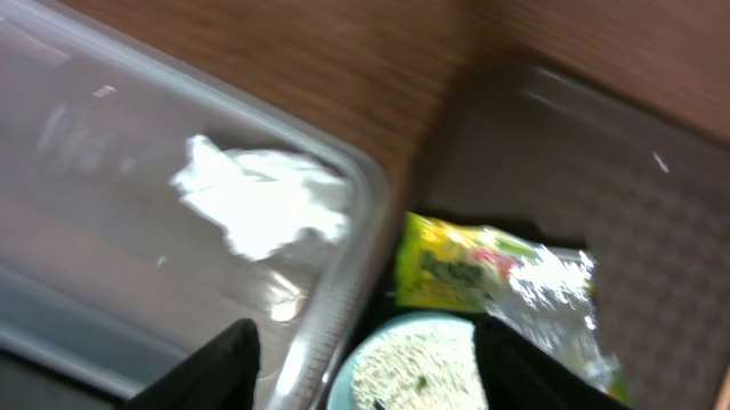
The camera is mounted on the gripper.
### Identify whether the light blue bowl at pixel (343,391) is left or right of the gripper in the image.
left

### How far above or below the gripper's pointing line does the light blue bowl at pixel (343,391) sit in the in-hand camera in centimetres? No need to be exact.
down by 13

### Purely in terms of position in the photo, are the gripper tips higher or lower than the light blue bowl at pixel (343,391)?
higher

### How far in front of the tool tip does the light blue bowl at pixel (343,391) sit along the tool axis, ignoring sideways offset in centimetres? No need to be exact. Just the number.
9

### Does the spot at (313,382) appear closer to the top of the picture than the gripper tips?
no

